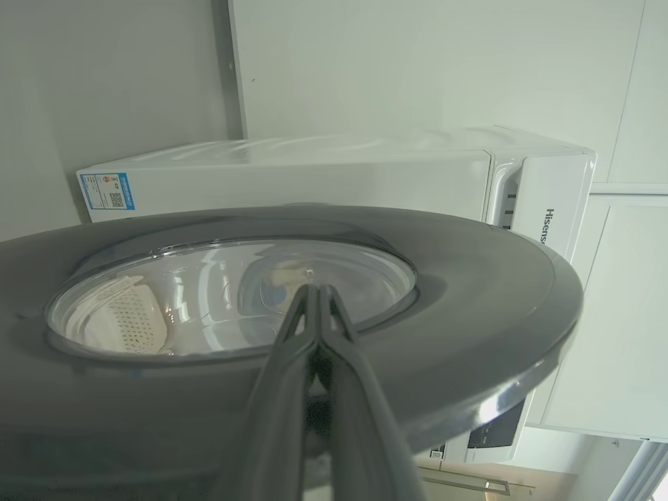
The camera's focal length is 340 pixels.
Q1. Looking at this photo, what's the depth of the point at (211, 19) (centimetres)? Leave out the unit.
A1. 101

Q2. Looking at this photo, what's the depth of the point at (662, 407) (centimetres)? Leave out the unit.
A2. 108

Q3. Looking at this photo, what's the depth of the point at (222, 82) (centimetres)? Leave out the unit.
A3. 107

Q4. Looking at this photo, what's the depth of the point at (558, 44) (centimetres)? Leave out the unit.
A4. 80

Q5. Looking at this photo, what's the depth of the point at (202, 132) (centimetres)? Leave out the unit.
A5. 99

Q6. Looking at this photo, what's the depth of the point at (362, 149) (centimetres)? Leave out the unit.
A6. 55

